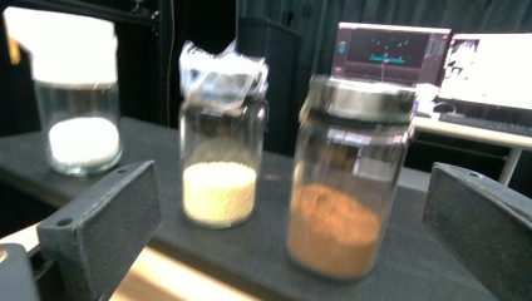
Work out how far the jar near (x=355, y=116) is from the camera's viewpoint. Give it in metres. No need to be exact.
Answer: 0.13 metres.
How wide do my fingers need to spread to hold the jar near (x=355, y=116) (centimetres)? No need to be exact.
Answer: 5 centimetres.
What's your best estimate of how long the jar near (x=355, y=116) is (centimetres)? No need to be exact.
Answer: 10 centimetres.
